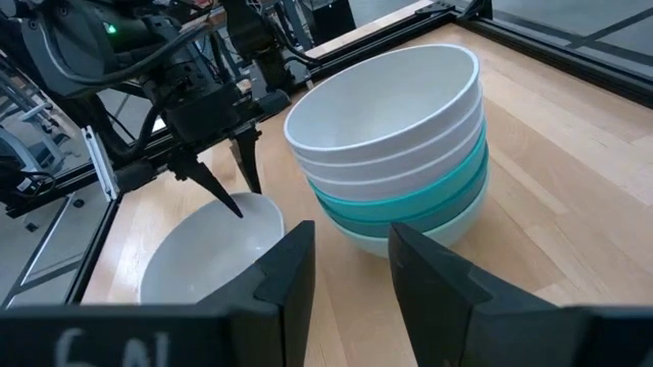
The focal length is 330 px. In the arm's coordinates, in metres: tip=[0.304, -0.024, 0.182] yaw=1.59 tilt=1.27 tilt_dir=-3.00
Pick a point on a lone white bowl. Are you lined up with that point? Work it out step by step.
Lone white bowl: pixel (204, 254)
Going straight down, the gripper lands: below the image
Error right in the image: about -0.208 m
Error up in the image: about 0.155 m
Image right, in the arm's axes = (cos(yaw), sin(yaw)) = (cos(1.59), sin(1.59)) = (-0.019, 1.000)
Image up, in the arm's axes = (-sin(yaw), cos(yaw)) = (-1.000, -0.019)
Move = error right * image right + error up * image up = -0.208 * (-0.019, 1.000) + 0.155 * (-1.000, -0.019) = (-0.151, -0.211) m
Target = tip + move = (0.304, -0.024) + (-0.151, -0.211) = (0.153, -0.235) m
Distance to move = sqrt((-0.151)^2 + (-0.211)^2) = 0.259 m
Lined up (within 0.02 m)? 0.259 >= 0.02, so no
